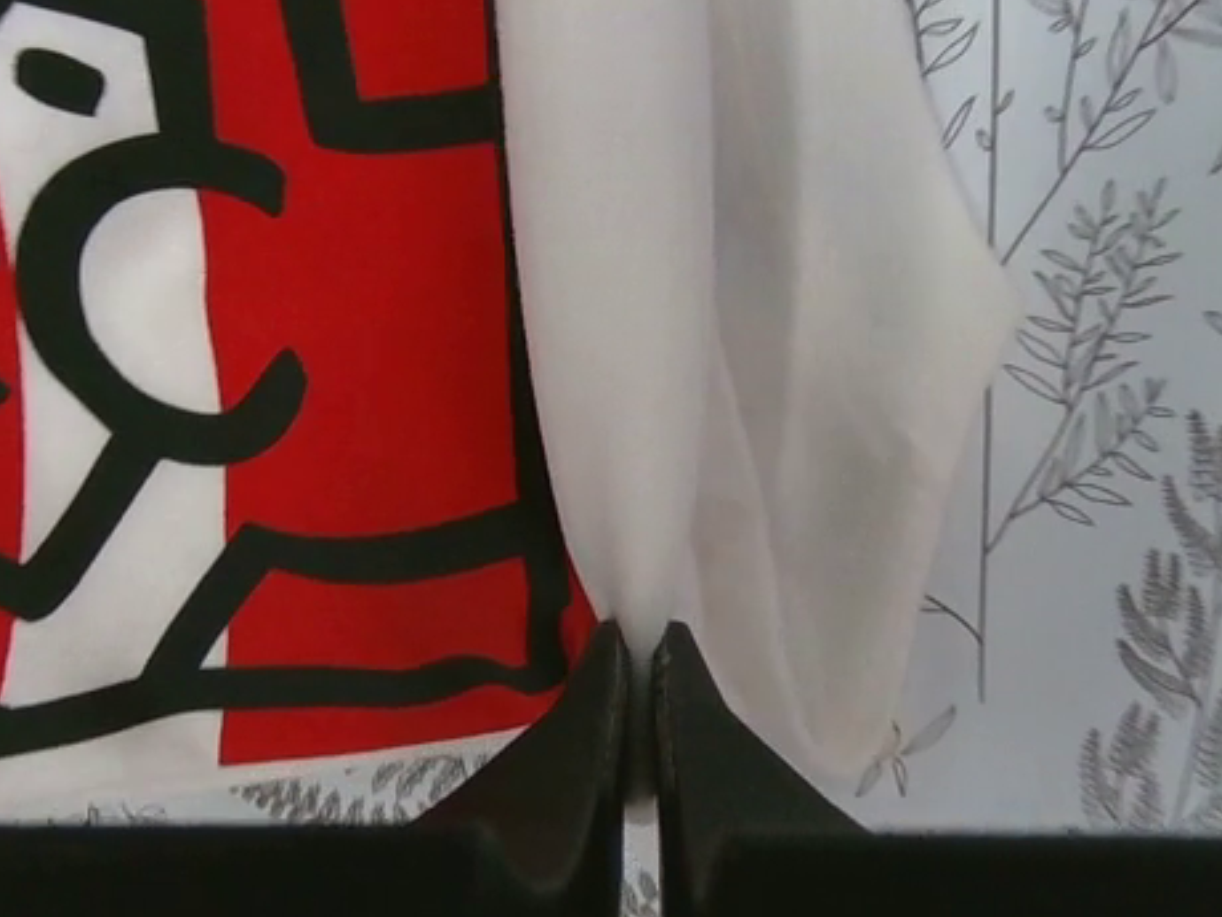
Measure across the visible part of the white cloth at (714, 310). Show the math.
Physical span: about 7.1 cm
Edge pixels: (529, 331), (1002, 279)
Span in the image = sqrt((1002 - 529)^2 + (331 - 279)^2) = 476 px
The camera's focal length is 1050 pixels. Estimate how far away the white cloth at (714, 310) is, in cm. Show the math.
Depth = focal length * physical span / span in the image = 1050 * 7.1 / 476 = 15.7 cm
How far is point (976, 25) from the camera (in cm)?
14.8
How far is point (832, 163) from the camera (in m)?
0.15
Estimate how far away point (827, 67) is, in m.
0.15
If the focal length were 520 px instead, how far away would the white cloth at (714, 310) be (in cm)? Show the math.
Depth = focal length * physical span / span in the image = 520 * 7.1 / 476 = 7.8 cm
